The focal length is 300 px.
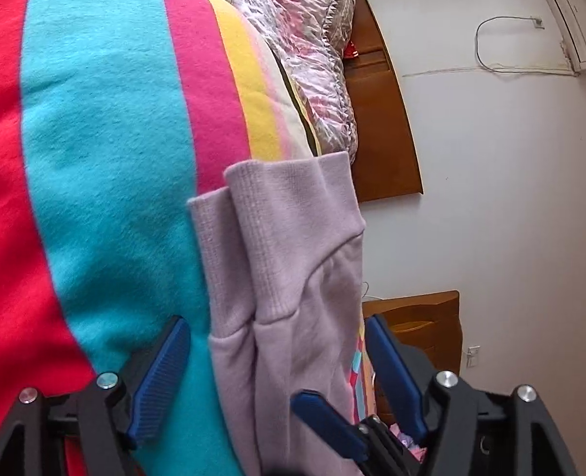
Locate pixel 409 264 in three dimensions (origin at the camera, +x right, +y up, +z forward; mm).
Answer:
(693, -157, 1694)

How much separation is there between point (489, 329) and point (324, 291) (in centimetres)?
203.3

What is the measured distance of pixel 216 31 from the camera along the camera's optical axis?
140mm

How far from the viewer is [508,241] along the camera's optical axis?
58.55 inches

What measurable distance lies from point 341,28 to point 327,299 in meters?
1.516

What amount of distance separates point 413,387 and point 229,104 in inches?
5.73

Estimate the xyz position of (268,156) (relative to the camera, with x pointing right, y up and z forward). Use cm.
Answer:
(-1.4, 4.9, 17.6)

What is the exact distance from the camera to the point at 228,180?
115 mm

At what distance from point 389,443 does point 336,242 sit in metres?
0.135

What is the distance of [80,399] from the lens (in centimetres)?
5.9

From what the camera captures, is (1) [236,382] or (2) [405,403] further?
(1) [236,382]

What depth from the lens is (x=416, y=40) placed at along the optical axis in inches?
52.74

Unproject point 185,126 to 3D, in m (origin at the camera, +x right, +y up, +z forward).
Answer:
(-0.043, 0.046, 0.111)

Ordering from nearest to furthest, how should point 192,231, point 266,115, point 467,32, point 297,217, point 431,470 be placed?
point 431,470, point 192,231, point 297,217, point 266,115, point 467,32

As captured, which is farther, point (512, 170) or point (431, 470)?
point (512, 170)

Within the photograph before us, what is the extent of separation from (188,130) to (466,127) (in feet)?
5.723

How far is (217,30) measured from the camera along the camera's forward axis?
0.141 m

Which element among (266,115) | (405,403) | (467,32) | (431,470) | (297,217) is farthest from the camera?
(467,32)

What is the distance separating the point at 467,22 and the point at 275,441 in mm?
2037

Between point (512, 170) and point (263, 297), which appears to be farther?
point (512, 170)

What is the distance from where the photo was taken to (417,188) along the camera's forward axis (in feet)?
5.041

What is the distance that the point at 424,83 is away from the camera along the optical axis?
1.405 meters

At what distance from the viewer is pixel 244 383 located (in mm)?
124
